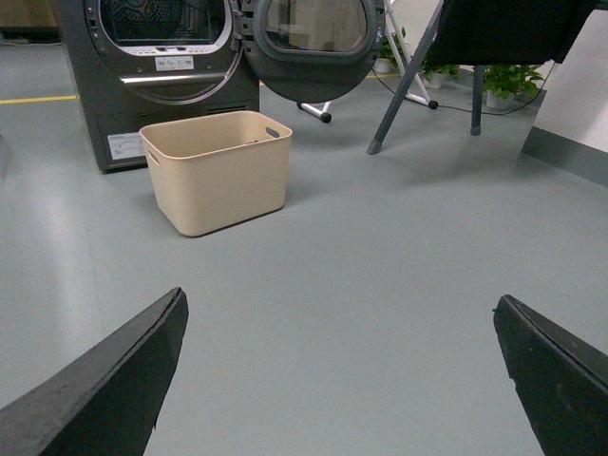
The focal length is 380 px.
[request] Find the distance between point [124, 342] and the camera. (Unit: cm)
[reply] 7.6cm
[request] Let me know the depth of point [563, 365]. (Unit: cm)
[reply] 7.6cm
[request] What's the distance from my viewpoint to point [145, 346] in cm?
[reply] 7.8cm
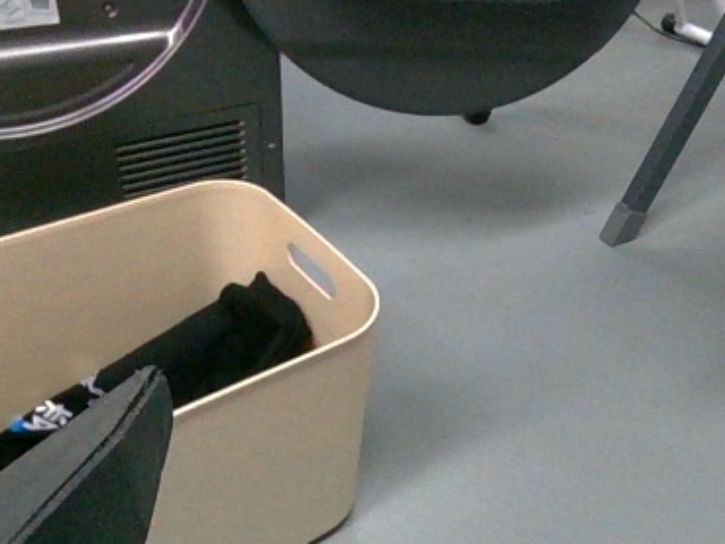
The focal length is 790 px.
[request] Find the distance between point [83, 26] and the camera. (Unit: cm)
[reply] 84.9cm
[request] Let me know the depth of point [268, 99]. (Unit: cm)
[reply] 97.3cm
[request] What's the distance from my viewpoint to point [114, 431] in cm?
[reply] 8.7cm
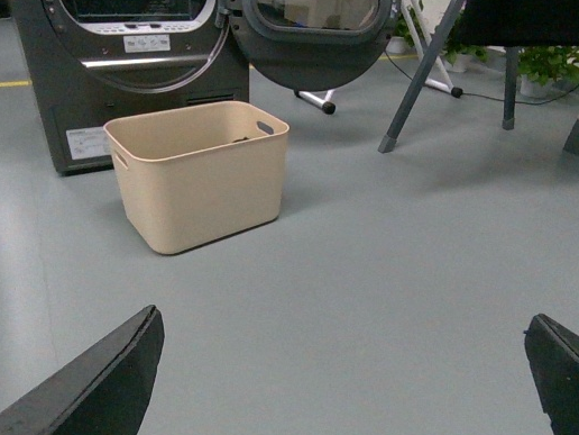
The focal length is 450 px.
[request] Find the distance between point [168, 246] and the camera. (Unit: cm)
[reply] 99.1cm
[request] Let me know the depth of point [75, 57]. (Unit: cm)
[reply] 116.3cm
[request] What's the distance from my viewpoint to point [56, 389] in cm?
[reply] 7.0cm
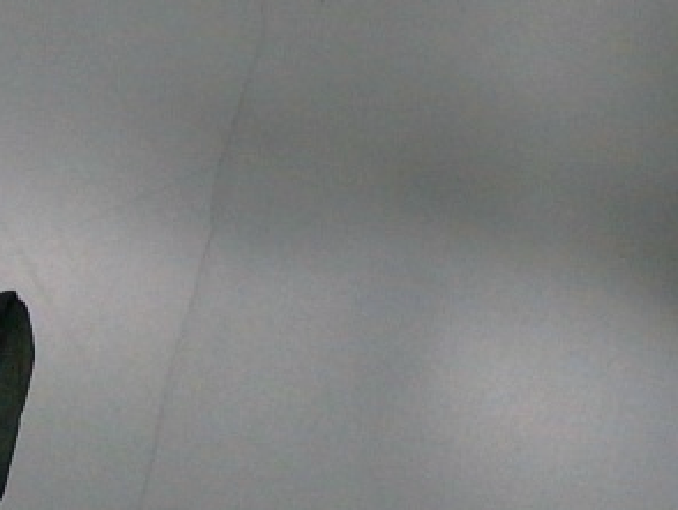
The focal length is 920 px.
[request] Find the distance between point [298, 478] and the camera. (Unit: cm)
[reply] 31.9cm
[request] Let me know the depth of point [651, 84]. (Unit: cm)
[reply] 31.9cm
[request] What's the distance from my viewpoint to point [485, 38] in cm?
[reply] 32.0cm
